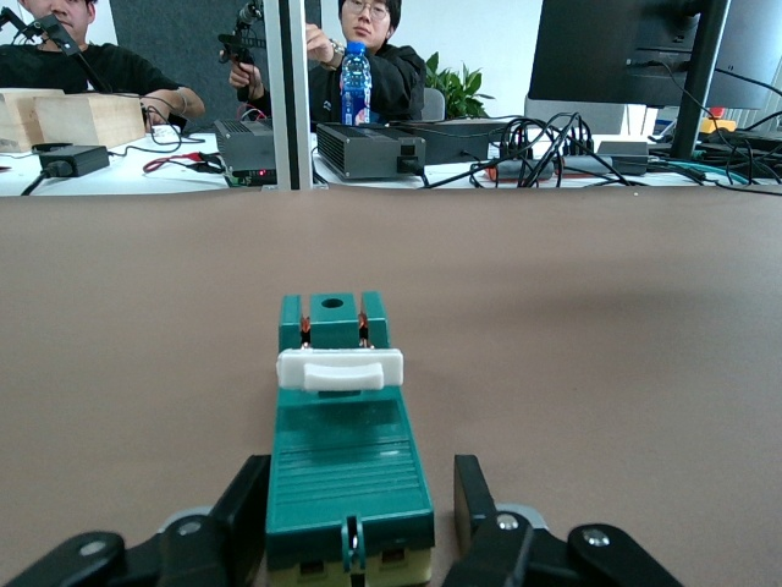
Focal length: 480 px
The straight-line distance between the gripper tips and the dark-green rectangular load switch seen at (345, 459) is 39 millimetres.
